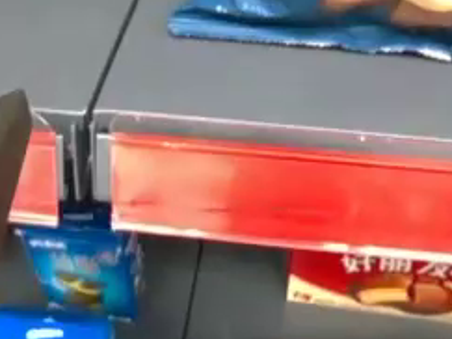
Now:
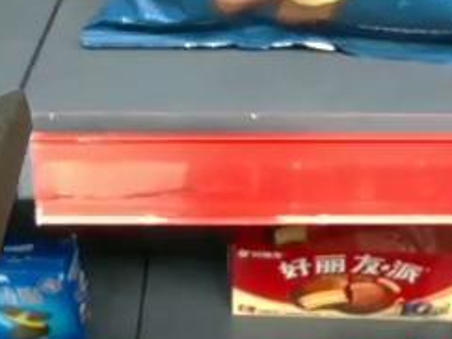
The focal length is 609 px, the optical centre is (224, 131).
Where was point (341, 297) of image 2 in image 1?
[403, 295]
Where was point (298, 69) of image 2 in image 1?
[408, 79]
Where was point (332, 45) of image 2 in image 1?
[449, 55]
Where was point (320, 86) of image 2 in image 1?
[436, 105]
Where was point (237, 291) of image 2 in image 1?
[294, 278]
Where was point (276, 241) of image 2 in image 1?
hidden
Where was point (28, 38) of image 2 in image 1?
[112, 19]
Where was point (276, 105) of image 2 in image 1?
[385, 124]
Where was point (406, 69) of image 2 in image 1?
out of view
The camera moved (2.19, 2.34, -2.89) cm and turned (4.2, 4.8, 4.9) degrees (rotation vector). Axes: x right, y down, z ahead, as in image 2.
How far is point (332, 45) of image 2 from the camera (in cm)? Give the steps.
Same point in image 1: (449, 55)
Lens distortion: small
With the camera's turn undone = (449, 55) rotated by (-4.2, -4.8, -4.9) degrees = (386, 85)
Parallax in x = 386 - 332 = 54 px
Pixels from centre = 386 - 224 = 162 px
Depth = (focal length * move right - pixels from centre * move ahead) / parallax = (609 * 2.19 - 162 * (-2.89)) / 54 = (1333.71 - (-468.18)) / 54 = 1801.89 / 54 = 33.4 cm
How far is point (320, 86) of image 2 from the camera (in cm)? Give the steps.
Same point in image 1: (436, 105)
Lens distortion: small
With the camera's turn undone = (436, 105) rotated by (-4.2, -4.8, -4.9) degrees = (379, 134)
Parallax in x = 379 - 320 = 59 px
Pixels from centre = 379 - 224 = 155 px
Depth = (focal length * move right - pixels from centre * move ahead) / parallax = (609 * 2.19 - 155 * (-2.89)) / 59 = (1333.71 - (-447.95)) / 59 = 1781.66 / 59 = 30.2 cm
